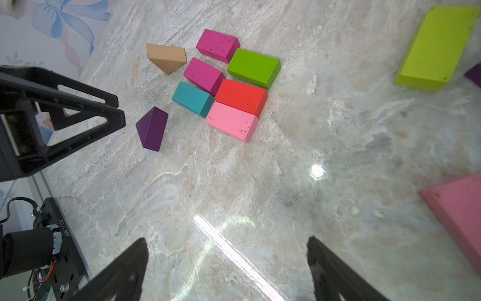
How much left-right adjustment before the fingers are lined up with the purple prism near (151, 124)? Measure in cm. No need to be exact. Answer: Something like 11 cm to the left.
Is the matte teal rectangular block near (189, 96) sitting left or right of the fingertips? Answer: Should be left.
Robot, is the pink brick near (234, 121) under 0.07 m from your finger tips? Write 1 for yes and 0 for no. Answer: 0
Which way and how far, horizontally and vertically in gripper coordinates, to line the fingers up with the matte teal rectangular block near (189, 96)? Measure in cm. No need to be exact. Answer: In the gripper's frame, pointing the fingers straight at the matte teal rectangular block near (189, 96) calls for a shift of 6 cm to the left and 5 cm up.
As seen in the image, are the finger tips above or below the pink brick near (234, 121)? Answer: In the image, the finger tips are below the pink brick near (234, 121).
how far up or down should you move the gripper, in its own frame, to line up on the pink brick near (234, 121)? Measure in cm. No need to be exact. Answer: The gripper's vertical error to the pink brick near (234, 121), expressed in its own frame, is 3 cm up.
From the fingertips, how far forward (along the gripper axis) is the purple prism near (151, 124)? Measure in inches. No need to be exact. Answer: About 7 in along the axis.
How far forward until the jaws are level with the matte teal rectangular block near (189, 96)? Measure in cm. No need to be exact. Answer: The matte teal rectangular block near (189, 96) is 18 cm ahead.
